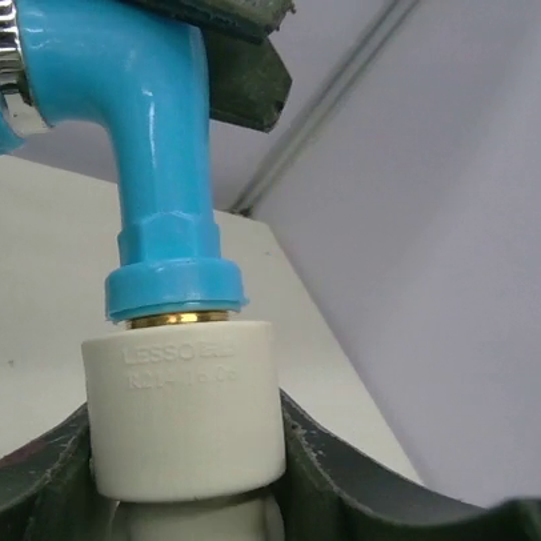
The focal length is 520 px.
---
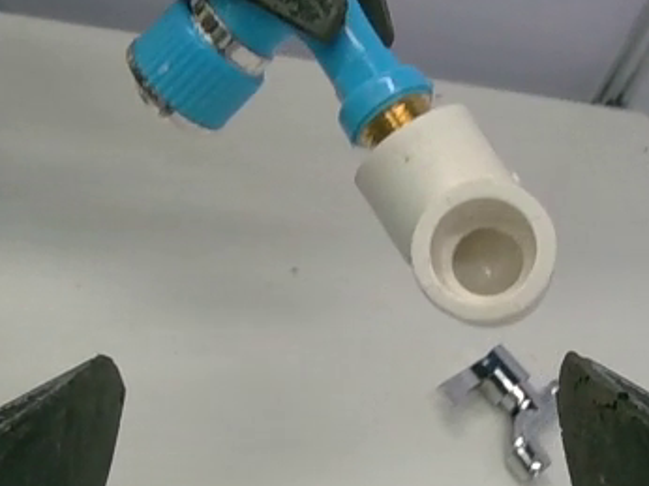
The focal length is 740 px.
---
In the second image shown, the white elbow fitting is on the right.
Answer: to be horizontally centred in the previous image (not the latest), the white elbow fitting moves right.
